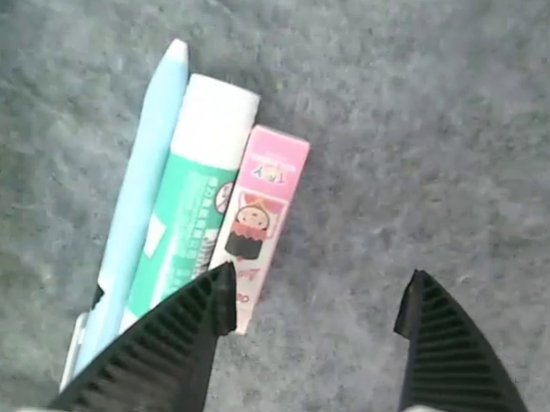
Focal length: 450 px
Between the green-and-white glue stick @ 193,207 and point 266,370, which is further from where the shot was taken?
point 266,370
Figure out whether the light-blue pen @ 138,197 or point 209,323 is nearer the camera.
point 209,323
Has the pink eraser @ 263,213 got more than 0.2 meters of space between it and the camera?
nope
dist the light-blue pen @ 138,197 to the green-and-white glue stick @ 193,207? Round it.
0.02 meters
